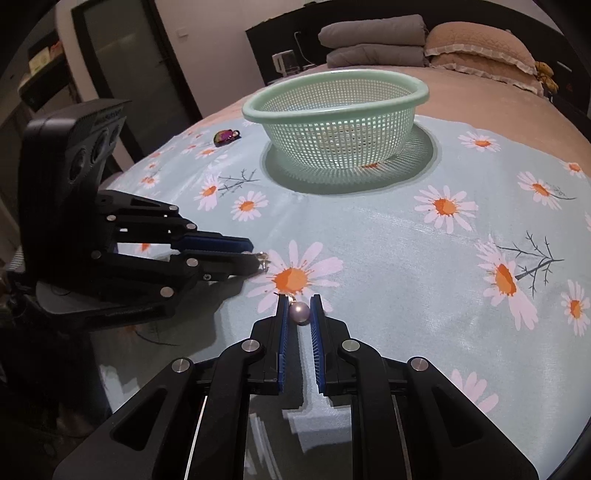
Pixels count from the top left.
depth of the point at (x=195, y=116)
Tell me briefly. Its depth is about 155.9 cm.
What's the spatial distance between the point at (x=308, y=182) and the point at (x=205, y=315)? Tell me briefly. Estimated: 14.9 cm.
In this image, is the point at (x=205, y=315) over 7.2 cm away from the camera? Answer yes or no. Yes
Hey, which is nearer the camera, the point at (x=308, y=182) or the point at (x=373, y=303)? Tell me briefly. I'd say the point at (x=373, y=303).
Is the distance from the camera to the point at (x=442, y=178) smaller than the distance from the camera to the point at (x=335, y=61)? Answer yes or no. Yes
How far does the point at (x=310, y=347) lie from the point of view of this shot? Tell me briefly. Looks like 11.2 cm.
